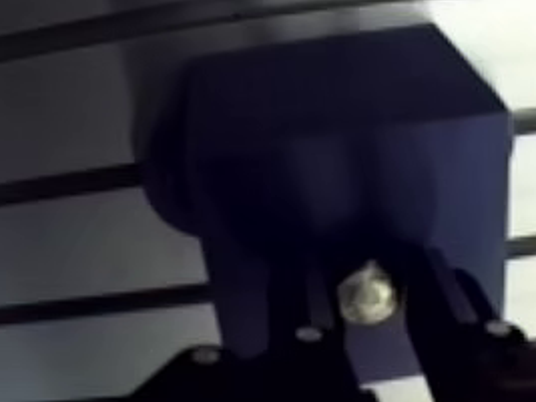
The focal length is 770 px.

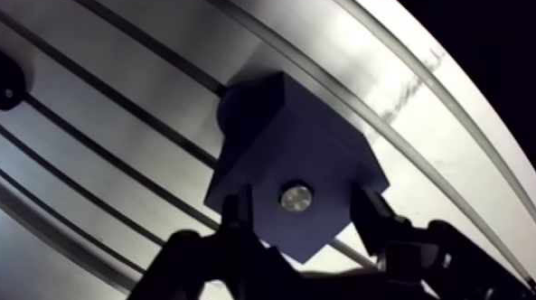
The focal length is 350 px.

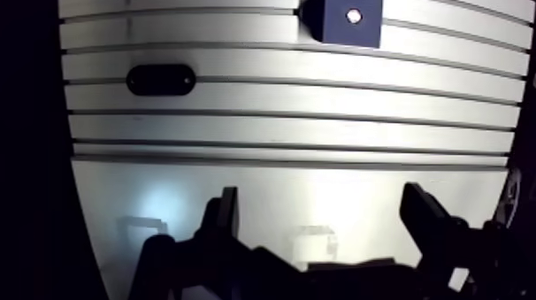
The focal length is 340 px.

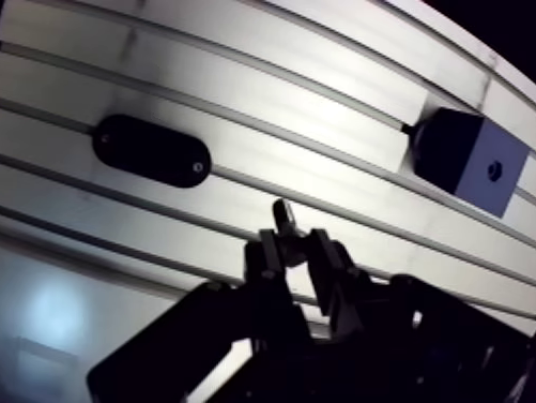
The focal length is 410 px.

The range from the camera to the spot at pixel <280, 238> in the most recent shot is 7.2 inches.
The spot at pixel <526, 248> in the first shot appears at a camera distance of 10.8 inches.
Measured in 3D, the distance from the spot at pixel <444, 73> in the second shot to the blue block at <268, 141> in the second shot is 5.7 inches.
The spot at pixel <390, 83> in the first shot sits 7.5 inches from the camera.
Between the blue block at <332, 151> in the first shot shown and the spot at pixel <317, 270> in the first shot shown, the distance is 1.1 inches.
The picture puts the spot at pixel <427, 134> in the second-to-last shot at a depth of 20.3 inches.
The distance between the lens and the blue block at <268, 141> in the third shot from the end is 6.8 inches.
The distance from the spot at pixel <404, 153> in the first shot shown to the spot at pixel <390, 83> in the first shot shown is 1.0 inches.
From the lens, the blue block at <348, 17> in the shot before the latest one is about 15.0 inches away.
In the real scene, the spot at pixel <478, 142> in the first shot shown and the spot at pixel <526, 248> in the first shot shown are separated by 4.6 inches, point to point.
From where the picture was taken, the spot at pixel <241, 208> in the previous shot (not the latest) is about 21.3 inches away.
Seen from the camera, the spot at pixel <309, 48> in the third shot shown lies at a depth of 18.4 inches.
